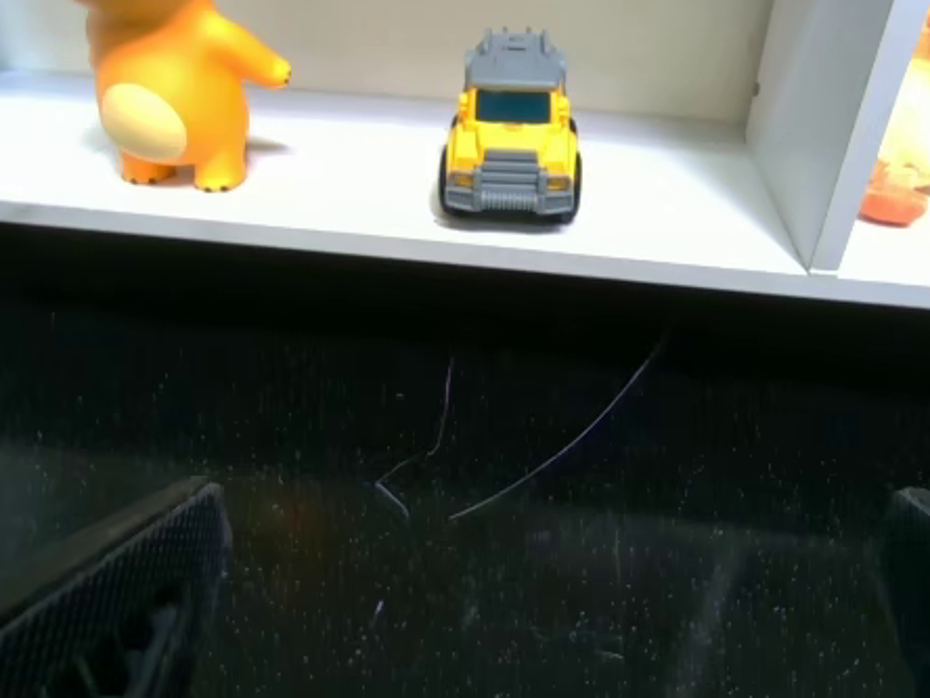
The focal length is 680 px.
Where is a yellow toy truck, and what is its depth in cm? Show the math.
Position in the image: (510, 154)
Edges: (454, 120), (575, 129)
Span in the image = √((575 − 454)² + (129 − 120)²) = 121 px
Actual span ≈ 5.3 cm
Depth = focal length × actual span ÷ span in the image = 680 × 5.3 ÷ 121 = 29.8 cm
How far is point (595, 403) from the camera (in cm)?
35.5
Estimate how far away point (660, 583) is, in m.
0.27
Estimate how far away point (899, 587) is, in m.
0.09
